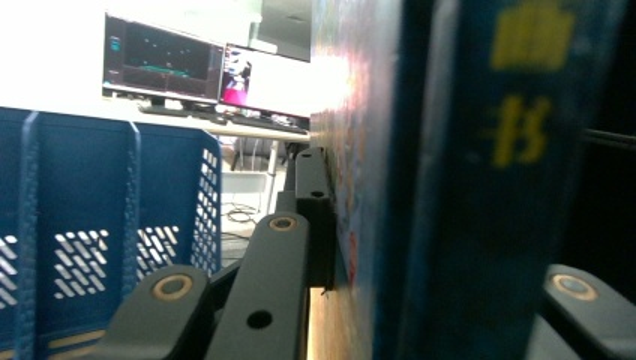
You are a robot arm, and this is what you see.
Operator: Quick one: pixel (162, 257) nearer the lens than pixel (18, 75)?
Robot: yes
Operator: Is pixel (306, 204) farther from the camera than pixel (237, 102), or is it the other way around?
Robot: pixel (237, 102)
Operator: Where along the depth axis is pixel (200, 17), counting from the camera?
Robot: 1.80 metres
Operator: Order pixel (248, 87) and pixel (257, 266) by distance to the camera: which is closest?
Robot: pixel (257, 266)
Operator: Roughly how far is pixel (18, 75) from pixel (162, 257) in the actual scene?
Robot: 1.47 metres
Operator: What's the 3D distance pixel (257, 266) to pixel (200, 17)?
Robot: 2.06 metres
